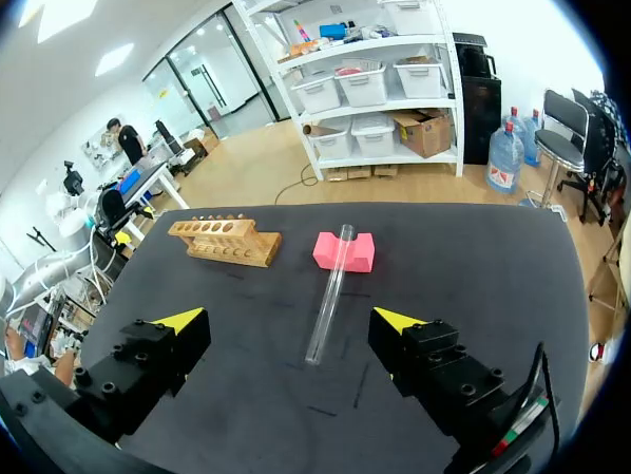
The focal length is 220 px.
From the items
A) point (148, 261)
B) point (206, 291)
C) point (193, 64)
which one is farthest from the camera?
point (193, 64)

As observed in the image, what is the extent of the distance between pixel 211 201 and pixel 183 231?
7.119 ft

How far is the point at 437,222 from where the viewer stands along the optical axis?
329 millimetres

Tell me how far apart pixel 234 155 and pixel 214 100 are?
6.669ft

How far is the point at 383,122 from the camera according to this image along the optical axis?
135.8 cm

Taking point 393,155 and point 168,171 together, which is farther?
point 168,171

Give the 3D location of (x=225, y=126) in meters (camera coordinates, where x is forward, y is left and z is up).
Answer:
(4.092, 1.897, 2.396)

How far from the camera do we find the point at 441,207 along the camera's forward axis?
342 millimetres

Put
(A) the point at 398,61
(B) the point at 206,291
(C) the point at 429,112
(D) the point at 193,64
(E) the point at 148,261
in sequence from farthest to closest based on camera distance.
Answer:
1. (D) the point at 193,64
2. (C) the point at 429,112
3. (A) the point at 398,61
4. (E) the point at 148,261
5. (B) the point at 206,291

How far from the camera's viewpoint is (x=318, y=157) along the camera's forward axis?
1.738 meters

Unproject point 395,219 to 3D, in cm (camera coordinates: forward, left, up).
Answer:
(36.1, -13.5, 3.0)

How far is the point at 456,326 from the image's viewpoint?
0.220 m

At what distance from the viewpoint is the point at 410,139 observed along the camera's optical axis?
4.502 ft

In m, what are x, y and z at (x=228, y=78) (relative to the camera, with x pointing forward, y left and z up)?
(3.172, 1.560, 2.985)

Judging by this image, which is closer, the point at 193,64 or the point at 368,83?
the point at 368,83

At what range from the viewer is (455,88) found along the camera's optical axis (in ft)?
2.957

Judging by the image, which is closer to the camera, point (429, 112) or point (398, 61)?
point (398, 61)

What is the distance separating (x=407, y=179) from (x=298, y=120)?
0.901 metres

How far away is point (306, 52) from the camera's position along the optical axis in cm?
105.1

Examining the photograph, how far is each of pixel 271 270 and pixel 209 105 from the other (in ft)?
15.926

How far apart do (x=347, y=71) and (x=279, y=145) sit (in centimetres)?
178.5

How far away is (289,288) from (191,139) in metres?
4.122

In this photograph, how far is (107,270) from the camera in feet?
4.763
